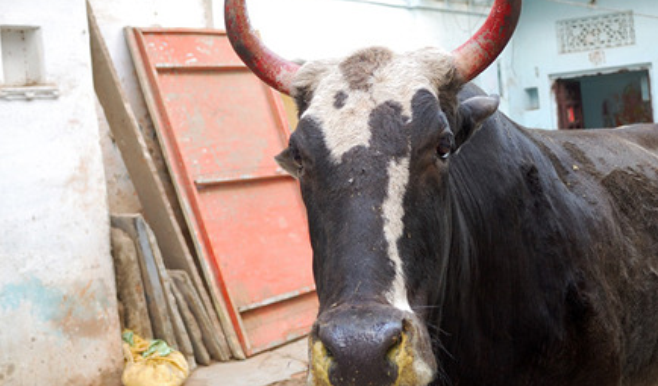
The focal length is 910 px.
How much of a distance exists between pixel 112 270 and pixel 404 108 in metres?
4.57

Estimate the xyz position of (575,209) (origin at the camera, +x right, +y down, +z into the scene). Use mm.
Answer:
(797, 54, 2896)

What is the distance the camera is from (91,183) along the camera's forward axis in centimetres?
635

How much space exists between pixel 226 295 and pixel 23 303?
1486mm

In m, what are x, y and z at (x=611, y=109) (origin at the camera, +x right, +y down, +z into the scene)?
(4.44, -1.31, 14.09)

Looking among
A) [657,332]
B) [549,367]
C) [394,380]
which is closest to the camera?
[394,380]

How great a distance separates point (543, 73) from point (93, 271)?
301 inches

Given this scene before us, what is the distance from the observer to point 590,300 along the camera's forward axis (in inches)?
107

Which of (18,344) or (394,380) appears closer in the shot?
(394,380)

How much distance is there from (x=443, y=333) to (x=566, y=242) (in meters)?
0.56

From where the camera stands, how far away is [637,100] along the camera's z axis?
1344cm

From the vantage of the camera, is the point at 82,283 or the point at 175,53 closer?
the point at 82,283

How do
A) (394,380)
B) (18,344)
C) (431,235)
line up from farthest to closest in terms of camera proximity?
(18,344) → (431,235) → (394,380)

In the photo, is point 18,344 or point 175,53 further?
point 175,53

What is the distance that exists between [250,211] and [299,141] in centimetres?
505

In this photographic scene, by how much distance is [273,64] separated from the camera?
2.66m

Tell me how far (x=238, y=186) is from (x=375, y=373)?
5551mm

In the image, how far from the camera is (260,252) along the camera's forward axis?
23.8 feet

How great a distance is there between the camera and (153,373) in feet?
19.9

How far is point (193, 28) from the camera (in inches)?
304

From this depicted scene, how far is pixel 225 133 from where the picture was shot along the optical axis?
7385 mm

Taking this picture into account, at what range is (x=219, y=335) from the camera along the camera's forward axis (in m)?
6.73

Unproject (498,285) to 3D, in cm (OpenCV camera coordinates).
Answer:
(50, 27, 263)
